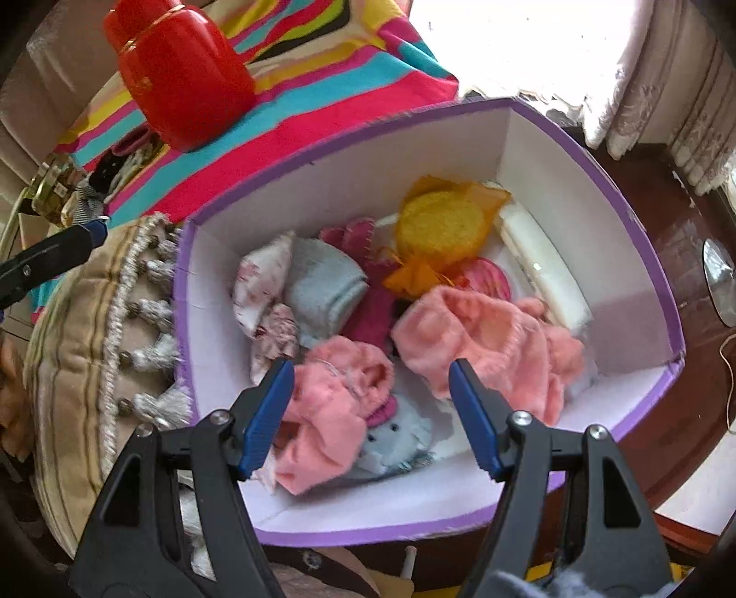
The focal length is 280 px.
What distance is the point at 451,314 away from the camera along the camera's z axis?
0.183 meters

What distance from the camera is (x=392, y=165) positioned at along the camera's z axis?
0.225 m

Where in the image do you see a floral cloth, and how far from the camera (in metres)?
(258,281), 0.204 metres

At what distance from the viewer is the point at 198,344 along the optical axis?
16.9 centimetres

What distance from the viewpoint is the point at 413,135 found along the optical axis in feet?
0.650

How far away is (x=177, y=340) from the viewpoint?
0.153 m

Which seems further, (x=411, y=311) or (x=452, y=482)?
(x=411, y=311)

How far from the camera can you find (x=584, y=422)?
132mm

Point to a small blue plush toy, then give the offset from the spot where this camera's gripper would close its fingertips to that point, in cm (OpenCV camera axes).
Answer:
(396,442), offset (1.7, 8.0, 6.0)

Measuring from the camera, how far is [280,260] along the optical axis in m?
0.217

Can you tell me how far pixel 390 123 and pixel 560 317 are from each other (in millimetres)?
197

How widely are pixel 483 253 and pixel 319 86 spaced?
24.4 centimetres

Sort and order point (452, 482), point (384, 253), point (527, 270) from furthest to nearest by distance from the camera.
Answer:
point (384, 253), point (527, 270), point (452, 482)

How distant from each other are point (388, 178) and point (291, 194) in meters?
0.085

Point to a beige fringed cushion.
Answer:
(92, 331)

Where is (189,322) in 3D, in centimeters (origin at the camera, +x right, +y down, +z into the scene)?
(-12.8, 2.5, 16.8)

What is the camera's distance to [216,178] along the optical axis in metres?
0.224

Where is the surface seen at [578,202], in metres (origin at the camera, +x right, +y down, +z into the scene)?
(0.160, -0.066, 0.169)

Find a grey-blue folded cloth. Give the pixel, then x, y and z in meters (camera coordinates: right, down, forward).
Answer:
[322,285], at (-0.039, -0.001, 0.225)

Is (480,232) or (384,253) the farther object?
(384,253)

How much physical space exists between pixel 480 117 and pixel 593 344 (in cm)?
21.6

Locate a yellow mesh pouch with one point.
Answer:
(442,226)

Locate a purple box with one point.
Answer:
(663, 295)
